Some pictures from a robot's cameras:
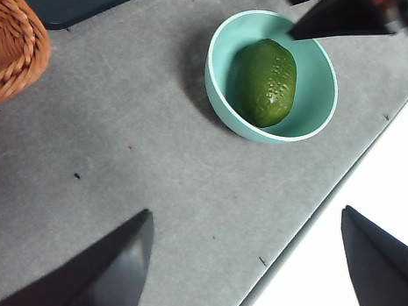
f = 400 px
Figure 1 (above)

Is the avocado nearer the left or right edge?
Right.

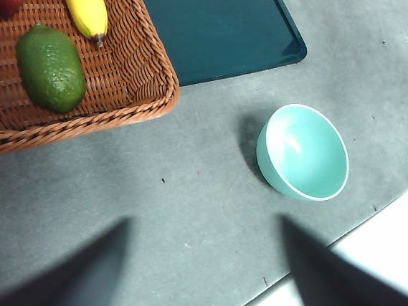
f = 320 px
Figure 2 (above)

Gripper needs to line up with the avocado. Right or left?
Left.

